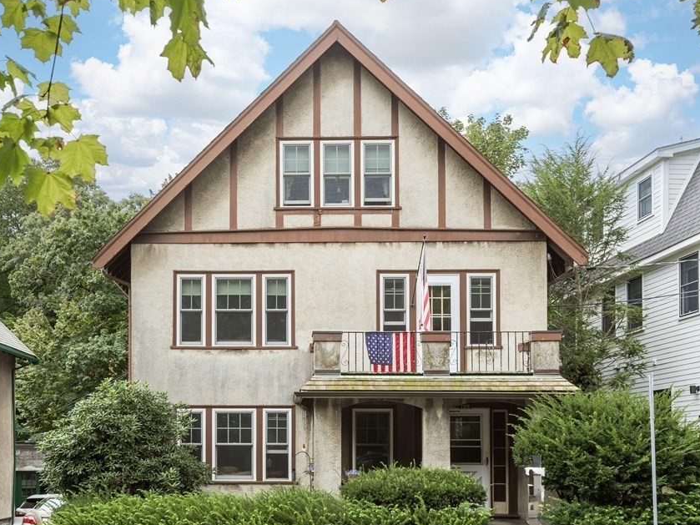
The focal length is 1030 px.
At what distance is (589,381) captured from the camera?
1270 inches

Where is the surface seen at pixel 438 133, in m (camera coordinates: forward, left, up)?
(24.78, -2.12, 3.08)

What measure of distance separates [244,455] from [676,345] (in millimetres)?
14185

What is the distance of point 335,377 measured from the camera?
2311 cm

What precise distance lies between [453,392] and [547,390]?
204 centimetres

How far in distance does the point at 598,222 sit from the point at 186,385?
15.0 meters

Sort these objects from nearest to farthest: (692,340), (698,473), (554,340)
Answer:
(698,473) < (554,340) < (692,340)

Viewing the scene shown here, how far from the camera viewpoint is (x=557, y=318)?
3295 centimetres

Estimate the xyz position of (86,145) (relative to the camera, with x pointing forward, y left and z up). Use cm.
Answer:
(538, 138, 61)

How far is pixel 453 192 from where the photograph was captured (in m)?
25.2

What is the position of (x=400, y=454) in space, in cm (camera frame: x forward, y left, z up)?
(2538, -123, -472)

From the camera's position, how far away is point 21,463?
4102 cm

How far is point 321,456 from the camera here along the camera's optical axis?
23.1 meters

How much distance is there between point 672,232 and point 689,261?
168 cm

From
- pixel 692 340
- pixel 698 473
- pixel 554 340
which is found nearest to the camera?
pixel 698 473

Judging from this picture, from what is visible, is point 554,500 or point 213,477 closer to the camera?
point 554,500

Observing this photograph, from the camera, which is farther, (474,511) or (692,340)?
(692,340)

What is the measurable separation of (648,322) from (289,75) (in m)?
15.0

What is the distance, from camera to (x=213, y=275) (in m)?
25.4

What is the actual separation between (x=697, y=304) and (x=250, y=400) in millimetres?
13553

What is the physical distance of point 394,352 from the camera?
2346 centimetres

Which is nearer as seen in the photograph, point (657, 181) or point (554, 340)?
point (554, 340)

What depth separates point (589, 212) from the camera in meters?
33.4
